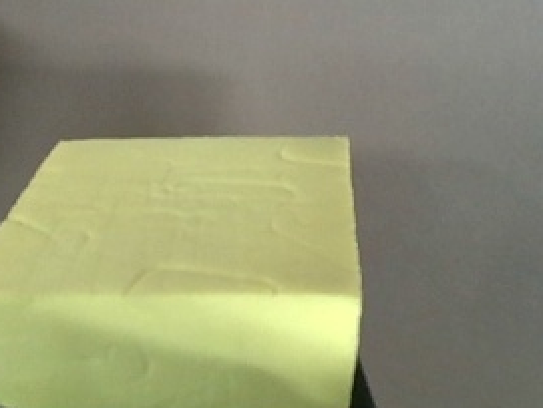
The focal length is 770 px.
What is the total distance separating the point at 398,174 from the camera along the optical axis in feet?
0.795

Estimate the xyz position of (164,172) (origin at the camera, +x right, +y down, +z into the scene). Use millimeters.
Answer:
(-21, -6, 151)

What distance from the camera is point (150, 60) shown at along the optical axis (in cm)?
23.1

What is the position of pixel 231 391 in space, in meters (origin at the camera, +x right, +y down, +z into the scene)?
(-0.006, 0.029, 0.126)

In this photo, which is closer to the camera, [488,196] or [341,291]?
[341,291]

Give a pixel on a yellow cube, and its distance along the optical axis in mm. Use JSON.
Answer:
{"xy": [166, 381], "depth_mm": 126}

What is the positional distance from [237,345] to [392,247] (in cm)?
13.8

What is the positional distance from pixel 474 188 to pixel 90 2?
0.429 ft

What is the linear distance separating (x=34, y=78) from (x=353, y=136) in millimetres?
100

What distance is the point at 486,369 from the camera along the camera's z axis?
0.269m

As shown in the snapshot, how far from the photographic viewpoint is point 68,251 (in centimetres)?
12.8

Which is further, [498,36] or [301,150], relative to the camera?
[498,36]

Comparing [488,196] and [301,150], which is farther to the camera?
[488,196]

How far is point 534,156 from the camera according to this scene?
0.782ft

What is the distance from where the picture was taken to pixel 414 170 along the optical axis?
0.242 m

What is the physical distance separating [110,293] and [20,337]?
1.7cm

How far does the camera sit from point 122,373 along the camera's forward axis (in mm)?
125

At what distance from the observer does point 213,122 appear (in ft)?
0.782
